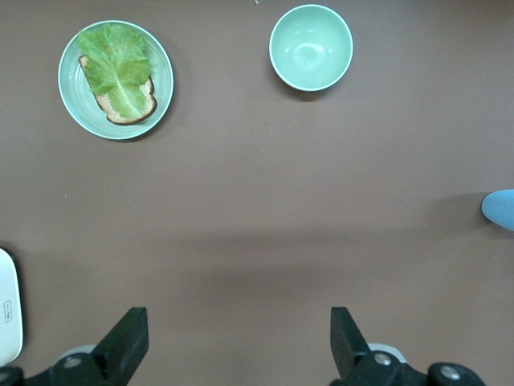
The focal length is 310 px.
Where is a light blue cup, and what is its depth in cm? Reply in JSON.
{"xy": [311, 42], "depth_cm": 53.4}
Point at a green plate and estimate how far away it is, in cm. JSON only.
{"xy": [79, 100], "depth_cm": 54.7}
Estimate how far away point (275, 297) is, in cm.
59.6
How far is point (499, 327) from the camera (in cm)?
59.9
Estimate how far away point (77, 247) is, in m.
0.589
